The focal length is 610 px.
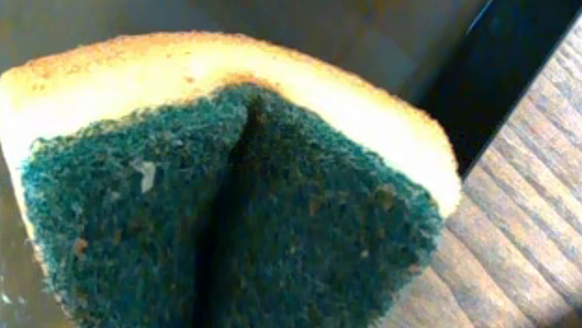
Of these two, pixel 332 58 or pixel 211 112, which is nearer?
pixel 211 112

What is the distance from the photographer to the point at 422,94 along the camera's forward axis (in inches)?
8.26

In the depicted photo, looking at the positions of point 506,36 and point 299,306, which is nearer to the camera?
point 299,306

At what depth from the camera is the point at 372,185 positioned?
2.52 inches

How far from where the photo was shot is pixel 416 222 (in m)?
0.064

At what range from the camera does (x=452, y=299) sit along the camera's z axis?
0.736 feet

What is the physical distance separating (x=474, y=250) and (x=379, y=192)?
0.566ft

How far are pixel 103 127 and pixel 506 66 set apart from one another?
0.156m

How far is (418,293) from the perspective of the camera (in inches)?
8.66

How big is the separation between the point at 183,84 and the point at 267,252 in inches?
0.82

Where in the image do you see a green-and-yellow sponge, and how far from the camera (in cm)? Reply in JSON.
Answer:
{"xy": [226, 228], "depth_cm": 7.0}

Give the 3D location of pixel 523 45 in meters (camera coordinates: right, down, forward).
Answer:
(0.066, -0.035, 0.189)

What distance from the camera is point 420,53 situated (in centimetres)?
20.9

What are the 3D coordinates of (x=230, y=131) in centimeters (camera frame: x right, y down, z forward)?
(-0.7, -0.3, 6.5)

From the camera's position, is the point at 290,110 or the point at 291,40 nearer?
the point at 290,110

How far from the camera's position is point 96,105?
0.192 feet

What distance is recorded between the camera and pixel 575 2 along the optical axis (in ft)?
0.600

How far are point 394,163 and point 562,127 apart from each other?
18.9cm
